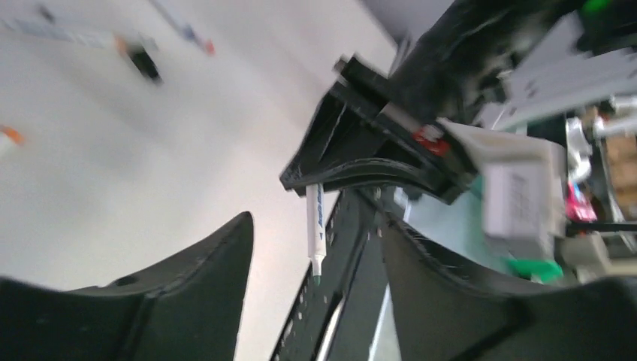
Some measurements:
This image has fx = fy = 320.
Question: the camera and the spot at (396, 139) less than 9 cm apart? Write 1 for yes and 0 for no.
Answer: 0

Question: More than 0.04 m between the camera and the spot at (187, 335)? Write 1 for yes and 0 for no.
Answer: 1

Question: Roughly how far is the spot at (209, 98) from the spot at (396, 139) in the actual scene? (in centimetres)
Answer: Looks like 24.3 cm.

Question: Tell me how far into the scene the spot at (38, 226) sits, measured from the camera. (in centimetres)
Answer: Looks like 23.3 cm.

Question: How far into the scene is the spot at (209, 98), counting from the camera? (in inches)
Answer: Estimated at 13.7 in.

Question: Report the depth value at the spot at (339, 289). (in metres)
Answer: Estimated at 0.388 m.

